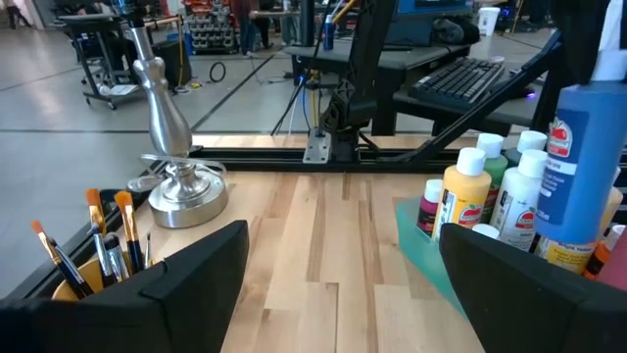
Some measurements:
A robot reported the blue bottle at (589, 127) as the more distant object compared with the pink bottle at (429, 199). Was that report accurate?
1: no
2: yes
1
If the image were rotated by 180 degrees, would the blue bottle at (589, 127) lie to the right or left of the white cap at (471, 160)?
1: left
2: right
1
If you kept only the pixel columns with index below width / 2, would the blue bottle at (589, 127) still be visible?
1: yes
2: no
2
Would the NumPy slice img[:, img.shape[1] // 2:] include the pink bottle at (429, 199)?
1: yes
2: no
1
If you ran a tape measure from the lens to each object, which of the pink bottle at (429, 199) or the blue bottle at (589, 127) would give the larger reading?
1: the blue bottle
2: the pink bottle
2
